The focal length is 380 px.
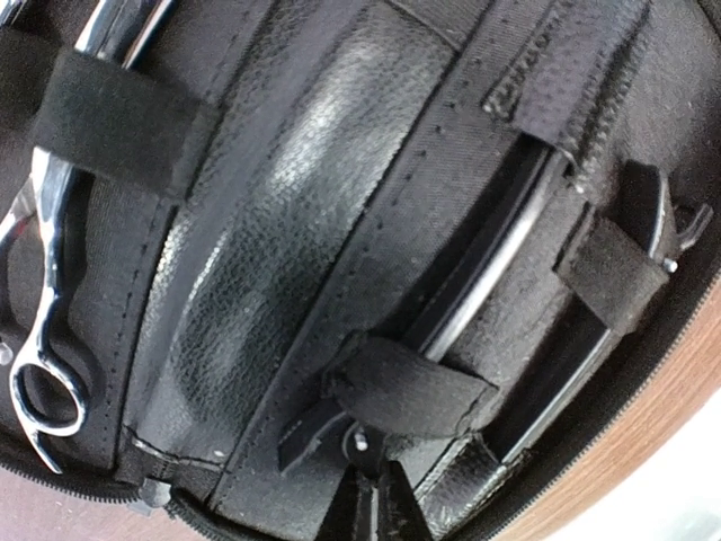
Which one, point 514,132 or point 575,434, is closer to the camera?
point 514,132

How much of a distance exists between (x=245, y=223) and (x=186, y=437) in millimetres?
66

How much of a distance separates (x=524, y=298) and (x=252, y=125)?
7.5cm

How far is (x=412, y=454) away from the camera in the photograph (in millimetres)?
102

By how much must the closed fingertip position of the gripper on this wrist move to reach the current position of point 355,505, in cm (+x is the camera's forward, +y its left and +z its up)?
(-2.1, 0.4, 0.5)

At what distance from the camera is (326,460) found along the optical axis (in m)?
0.098

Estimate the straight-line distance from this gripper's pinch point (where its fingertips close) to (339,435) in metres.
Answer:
0.015

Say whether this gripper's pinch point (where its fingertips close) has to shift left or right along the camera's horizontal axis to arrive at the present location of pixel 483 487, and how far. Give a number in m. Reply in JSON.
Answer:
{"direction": "right", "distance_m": 0.036}

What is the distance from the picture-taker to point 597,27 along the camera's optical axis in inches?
2.49

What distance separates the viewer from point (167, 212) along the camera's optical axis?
0.071 metres

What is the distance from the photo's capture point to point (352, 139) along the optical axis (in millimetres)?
72

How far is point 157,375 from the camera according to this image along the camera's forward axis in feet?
0.280

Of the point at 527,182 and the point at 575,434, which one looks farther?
the point at 575,434

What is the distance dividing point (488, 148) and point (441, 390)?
5.7 centimetres

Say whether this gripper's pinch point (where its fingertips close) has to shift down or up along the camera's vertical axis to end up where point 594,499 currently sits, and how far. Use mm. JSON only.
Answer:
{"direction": "down", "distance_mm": 54}

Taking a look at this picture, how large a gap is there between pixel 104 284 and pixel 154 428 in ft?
0.148

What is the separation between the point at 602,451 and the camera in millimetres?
125

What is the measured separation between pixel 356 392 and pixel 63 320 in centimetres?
7.8

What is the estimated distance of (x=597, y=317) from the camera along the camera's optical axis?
86 mm

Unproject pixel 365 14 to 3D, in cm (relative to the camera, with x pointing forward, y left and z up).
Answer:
(6.2, 0.1, 5.3)

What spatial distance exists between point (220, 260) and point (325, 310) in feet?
0.084

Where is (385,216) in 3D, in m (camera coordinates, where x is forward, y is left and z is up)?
(0.078, -0.003, 0.013)

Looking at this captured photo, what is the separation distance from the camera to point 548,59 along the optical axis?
69mm

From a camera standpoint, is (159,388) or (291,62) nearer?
(291,62)

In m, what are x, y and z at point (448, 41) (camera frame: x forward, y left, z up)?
(0.066, -0.016, 0.050)
